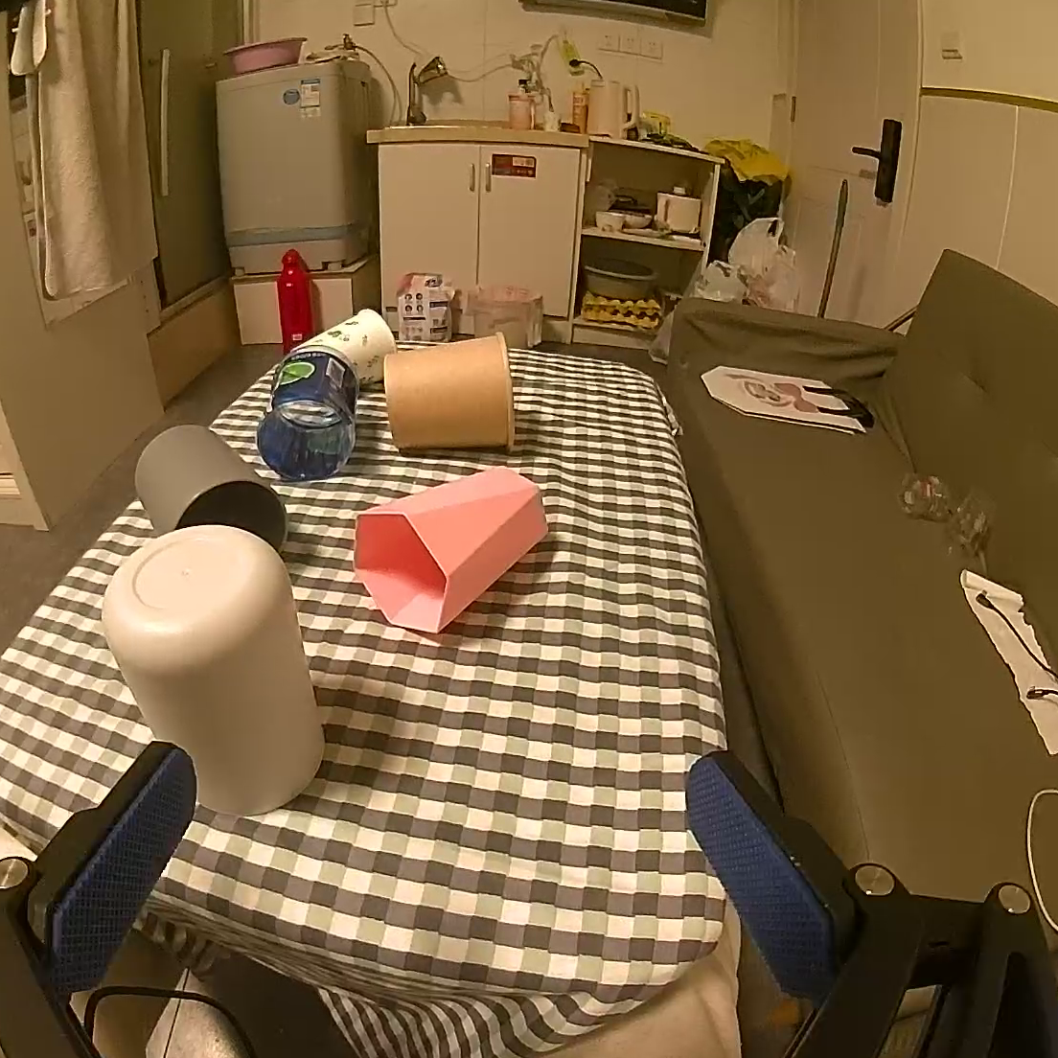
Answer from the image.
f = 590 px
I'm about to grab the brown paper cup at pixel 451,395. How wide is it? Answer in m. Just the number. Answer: 0.087
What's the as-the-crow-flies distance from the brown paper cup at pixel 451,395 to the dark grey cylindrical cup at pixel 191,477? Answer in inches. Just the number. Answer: 7.4
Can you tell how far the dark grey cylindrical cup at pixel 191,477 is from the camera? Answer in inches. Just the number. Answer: 11.6
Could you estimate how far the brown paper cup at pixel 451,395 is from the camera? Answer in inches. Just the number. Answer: 15.5
